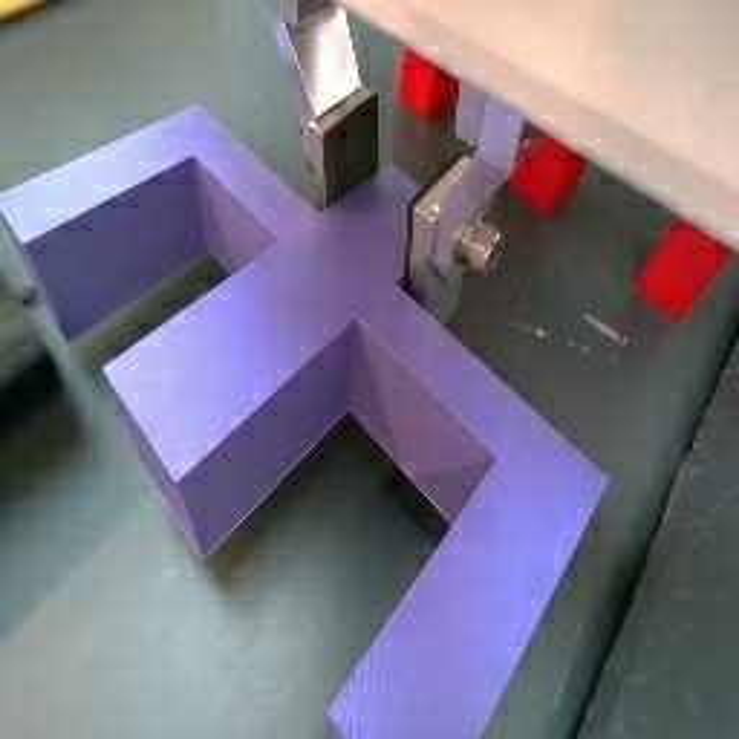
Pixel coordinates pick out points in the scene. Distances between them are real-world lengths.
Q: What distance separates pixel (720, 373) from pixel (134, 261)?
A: 21.9 cm.
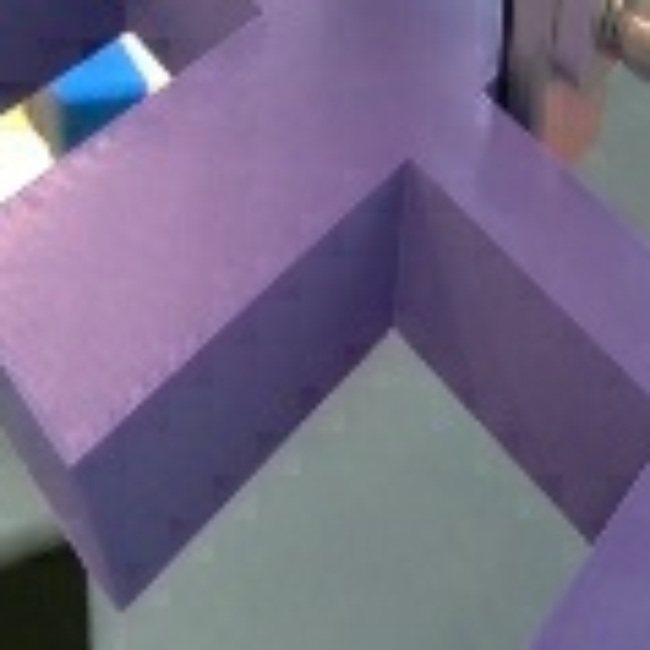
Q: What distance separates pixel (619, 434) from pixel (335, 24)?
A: 6.1 cm.
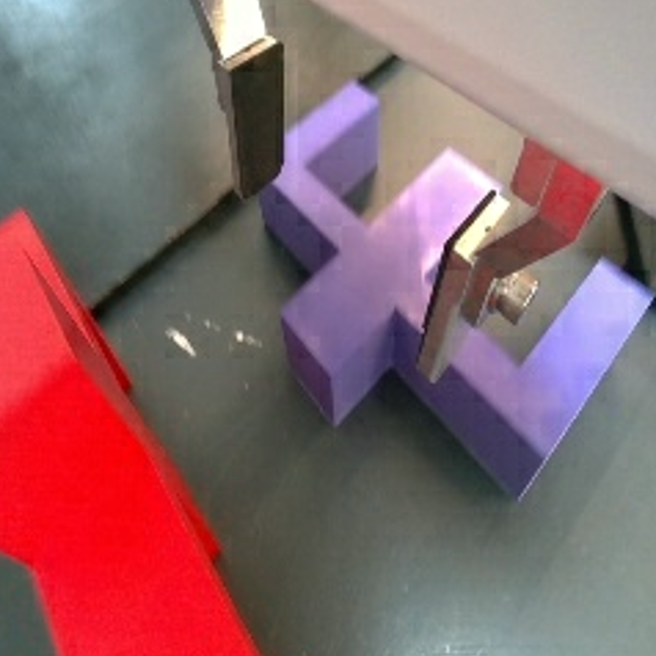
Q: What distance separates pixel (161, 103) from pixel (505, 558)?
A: 21.6 cm.
